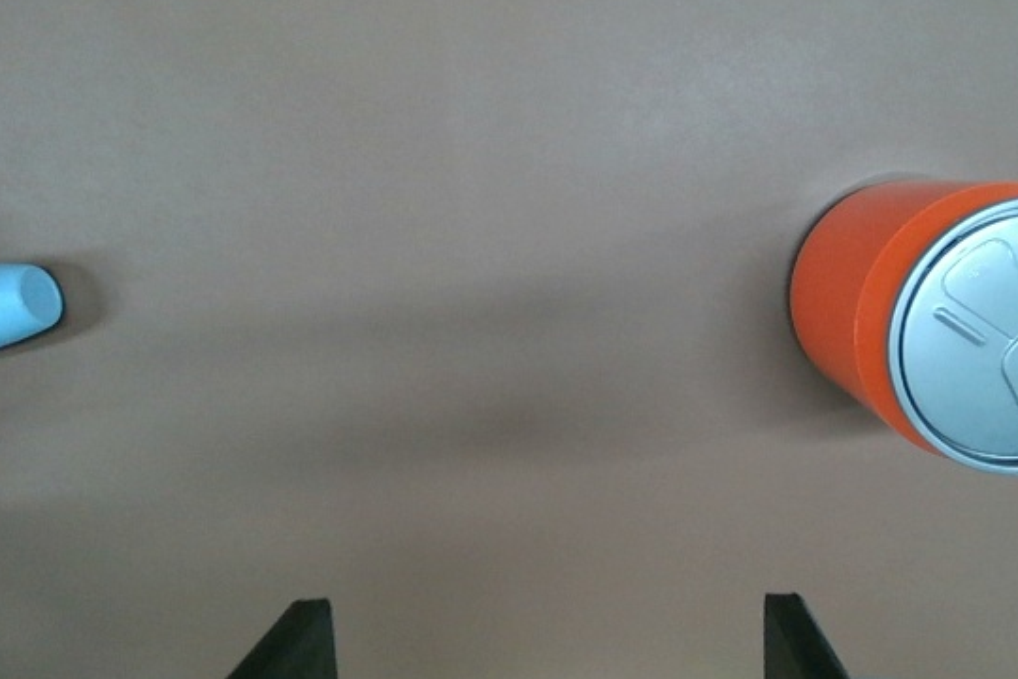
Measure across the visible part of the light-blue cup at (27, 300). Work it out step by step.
True span ≈ 5.6 cm
Endpoints: (27, 264), (27, 336)
Span in pixels = 336 − 264 = 72 px
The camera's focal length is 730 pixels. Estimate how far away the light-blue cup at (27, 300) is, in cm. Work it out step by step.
Depth = focal length × true span ÷ span in pixels = 730 × 5.6 ÷ 72 = 56.8 cm
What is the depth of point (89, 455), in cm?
64.6
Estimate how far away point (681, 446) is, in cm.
63.6
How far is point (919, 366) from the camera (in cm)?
43.6
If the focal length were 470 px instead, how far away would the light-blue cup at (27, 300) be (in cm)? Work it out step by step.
Depth = focal length × true span ÷ span in pixels = 470 × 5.6 ÷ 72 = 36.6 cm
